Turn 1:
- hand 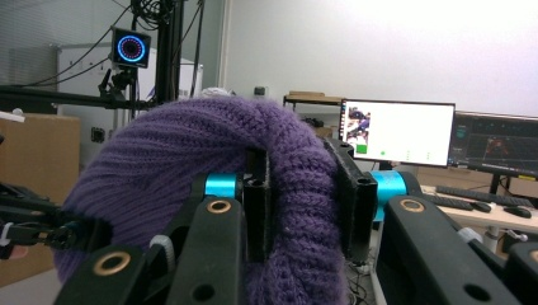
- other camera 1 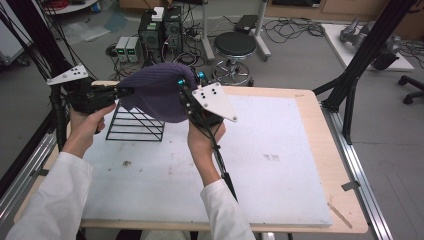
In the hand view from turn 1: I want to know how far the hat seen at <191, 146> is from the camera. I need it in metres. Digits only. 0.10
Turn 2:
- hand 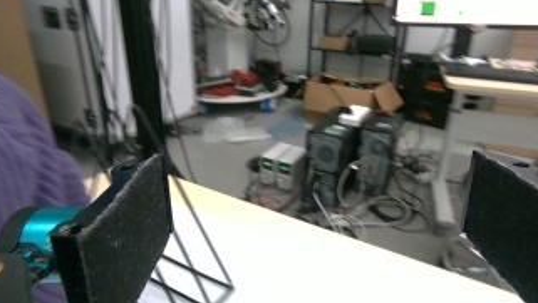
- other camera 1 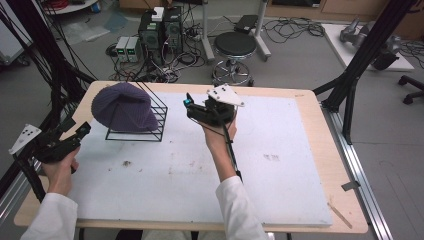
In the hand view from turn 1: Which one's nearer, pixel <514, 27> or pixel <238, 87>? pixel <514, 27>
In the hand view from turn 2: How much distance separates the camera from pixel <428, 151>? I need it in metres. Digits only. 2.27
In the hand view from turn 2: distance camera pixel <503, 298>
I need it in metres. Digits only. 0.36
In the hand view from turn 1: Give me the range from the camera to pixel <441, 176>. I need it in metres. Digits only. 2.26
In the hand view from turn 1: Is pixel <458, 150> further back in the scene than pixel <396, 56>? no
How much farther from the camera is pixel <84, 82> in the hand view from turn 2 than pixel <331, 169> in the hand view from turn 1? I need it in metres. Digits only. 1.85
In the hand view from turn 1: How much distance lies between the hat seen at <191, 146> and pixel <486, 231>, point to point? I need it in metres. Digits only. 2.06
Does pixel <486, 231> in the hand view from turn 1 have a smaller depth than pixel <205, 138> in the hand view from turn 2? yes
